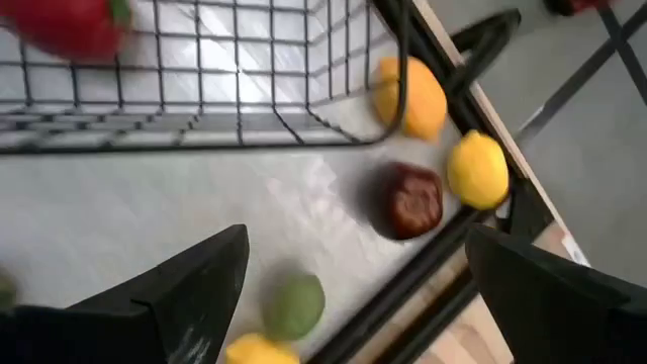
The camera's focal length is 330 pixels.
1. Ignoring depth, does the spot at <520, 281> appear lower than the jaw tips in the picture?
Yes.
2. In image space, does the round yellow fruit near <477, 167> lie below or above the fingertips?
The round yellow fruit near <477, 167> appears above the fingertips in the picture.
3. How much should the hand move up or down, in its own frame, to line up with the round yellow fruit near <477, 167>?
It's 3.0 cm down.
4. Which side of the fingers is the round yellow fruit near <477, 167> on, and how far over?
Estimate: 11.9 cm right.
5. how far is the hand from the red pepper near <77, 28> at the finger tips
approx 19.6 cm
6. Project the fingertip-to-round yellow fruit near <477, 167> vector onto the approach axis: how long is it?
17.2 cm forward.
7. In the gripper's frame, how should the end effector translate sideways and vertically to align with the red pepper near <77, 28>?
You'd move 15.0 cm left and 7.3 cm up.
